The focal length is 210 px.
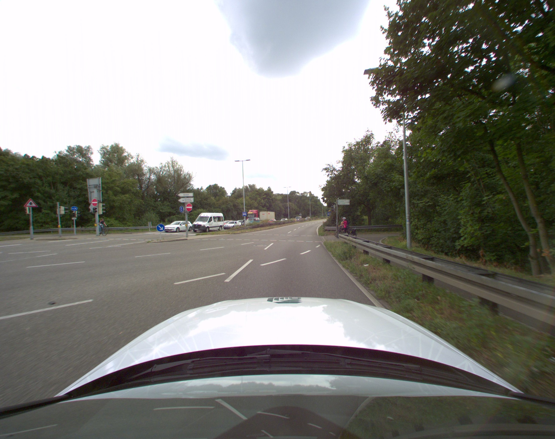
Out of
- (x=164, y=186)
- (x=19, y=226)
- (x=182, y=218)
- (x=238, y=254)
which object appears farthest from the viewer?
(x=164, y=186)

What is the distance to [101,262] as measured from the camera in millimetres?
7849

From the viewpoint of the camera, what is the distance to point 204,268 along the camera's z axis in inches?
263

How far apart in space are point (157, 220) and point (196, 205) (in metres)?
11.9

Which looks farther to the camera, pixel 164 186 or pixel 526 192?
pixel 164 186

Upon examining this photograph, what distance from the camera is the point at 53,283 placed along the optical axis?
200 inches

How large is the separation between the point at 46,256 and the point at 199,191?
47827mm

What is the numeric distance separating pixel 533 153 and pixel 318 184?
1883cm

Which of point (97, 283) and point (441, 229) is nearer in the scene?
point (97, 283)

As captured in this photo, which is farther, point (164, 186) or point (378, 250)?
point (164, 186)

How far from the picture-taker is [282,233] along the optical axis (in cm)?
2380

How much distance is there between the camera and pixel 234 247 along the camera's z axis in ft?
39.1

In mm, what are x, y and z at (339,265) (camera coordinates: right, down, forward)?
(1993, 1598, 7098)

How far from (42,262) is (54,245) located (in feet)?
27.3

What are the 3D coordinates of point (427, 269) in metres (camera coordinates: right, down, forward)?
(2.78, 0.97, 3.96)

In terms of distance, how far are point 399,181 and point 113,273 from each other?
13308 millimetres

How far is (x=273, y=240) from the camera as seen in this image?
52.9ft

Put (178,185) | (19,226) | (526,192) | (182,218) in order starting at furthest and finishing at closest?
(178,185) > (182,218) > (19,226) > (526,192)

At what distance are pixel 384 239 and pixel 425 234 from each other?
3906mm

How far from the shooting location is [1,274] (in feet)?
20.0

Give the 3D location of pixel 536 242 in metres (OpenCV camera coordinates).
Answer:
(8.36, 0.80, 6.81)

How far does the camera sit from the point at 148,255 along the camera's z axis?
9.24 metres

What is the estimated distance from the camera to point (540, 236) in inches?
219
